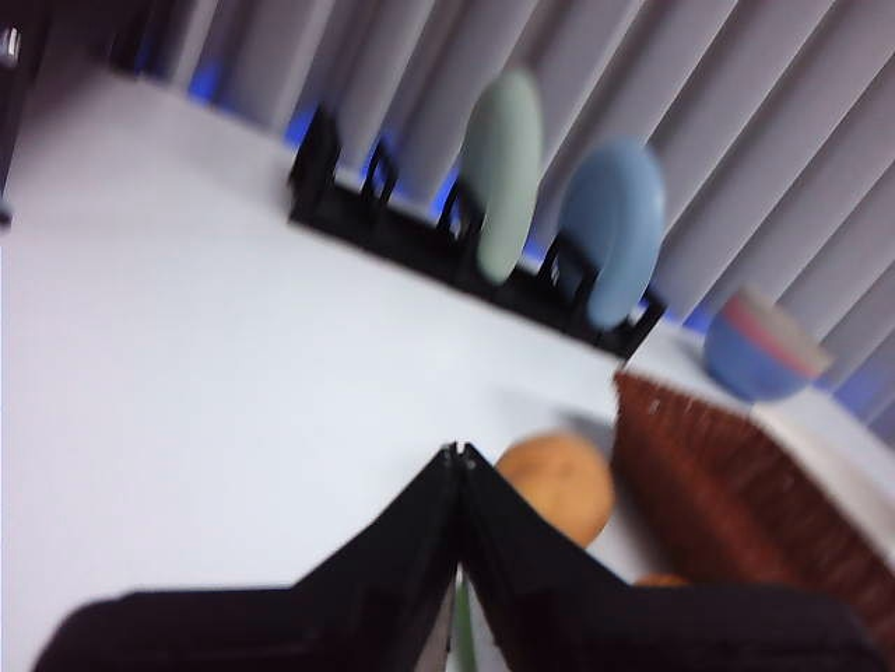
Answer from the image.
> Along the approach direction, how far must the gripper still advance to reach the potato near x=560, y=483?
About 15.5 cm
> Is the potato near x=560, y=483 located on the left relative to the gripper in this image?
No
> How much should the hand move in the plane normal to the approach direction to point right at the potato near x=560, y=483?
Right 5.1 cm, down 10.7 cm
